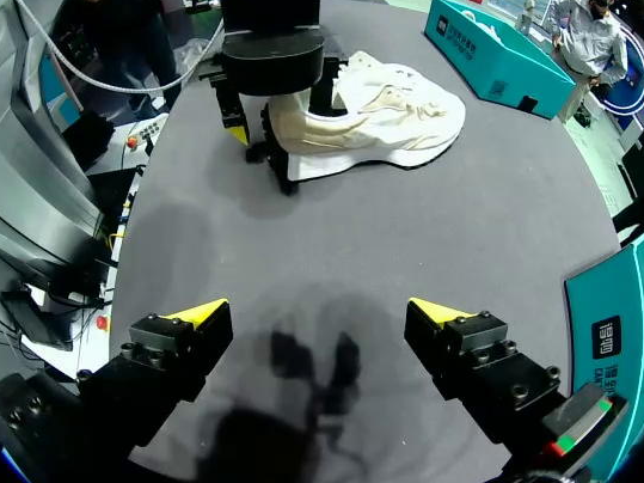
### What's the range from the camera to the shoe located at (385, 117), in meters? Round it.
0.24 meters

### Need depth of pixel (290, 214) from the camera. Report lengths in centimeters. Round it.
28 centimeters

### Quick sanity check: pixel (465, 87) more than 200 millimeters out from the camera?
yes

